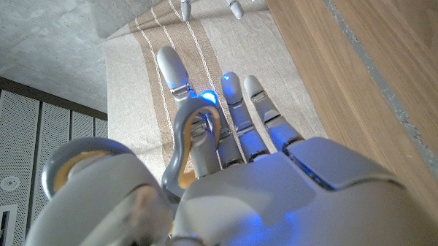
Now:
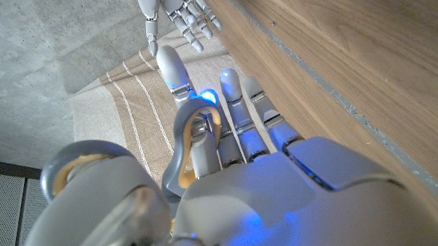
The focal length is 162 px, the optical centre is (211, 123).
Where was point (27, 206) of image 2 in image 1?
[73, 134]
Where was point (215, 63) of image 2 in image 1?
[251, 20]
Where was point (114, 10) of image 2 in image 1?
out of view
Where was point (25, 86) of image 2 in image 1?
[62, 26]
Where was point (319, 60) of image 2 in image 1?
[381, 49]
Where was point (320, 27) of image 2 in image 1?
[398, 5]
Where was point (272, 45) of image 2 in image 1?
[325, 14]
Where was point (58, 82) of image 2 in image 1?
[91, 24]
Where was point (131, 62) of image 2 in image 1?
[160, 9]
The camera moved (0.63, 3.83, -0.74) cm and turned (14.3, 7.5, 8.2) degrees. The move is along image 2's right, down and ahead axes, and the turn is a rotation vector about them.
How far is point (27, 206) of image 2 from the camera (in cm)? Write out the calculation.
In image 1: (73, 134)
Lens distortion: small, but non-square pixels can throw off triangulation
Depth ≈ 108.5 cm
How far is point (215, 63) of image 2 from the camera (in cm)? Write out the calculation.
In image 1: (251, 20)
Lens distortion: small, but non-square pixels can throw off triangulation
Depth ≈ 74.7 cm
